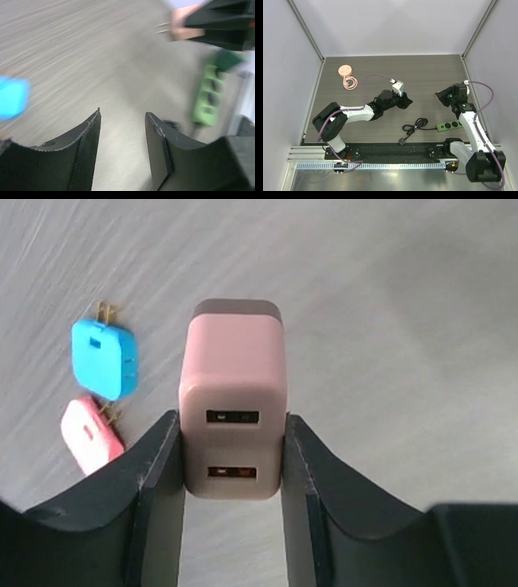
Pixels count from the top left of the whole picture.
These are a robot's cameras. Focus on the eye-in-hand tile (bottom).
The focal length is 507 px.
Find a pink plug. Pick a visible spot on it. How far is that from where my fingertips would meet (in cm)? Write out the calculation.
Where the fingertips would meet: at (234, 424), depth ≈ 14.9 cm
Pink plug: at (232, 393), depth ≈ 11.8 cm
Forward = object depth - fingertip depth = 11.8 - 14.9 = -3.1 cm
Right of the fingertips ≈ 0.0 cm
Down from the fingertips ≈ -1.1 cm
Straight-line distance = sqrt(forward^2 + right^2 + down^2) = sqrt((-3.1)^2 + 0.0^2 + (-1.1)^2) = 3.3 cm
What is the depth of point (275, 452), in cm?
12.6
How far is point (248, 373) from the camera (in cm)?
11.9
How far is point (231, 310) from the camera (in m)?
0.139
